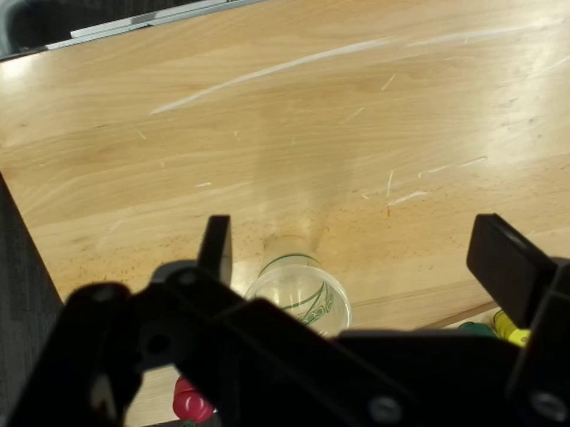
3D distance between the point at x=563, y=163 and the cup @ x=335, y=306: 0.284 meters
camera depth of the cup @ x=335, y=306: 0.397 meters
the point at x=155, y=88 depth value: 0.402 meters
range delta the point at x=440, y=276 minus the point at x=2, y=108: 0.099 meters
lens-to-point at x=63, y=261 distance: 0.466 meters
the point at x=351, y=148 range from camera: 0.434 meters
real distance the point at x=63, y=261 to the point at x=155, y=88: 0.215 meters
the point at x=2, y=108 / the point at x=440, y=276 distance: 0.484 meters
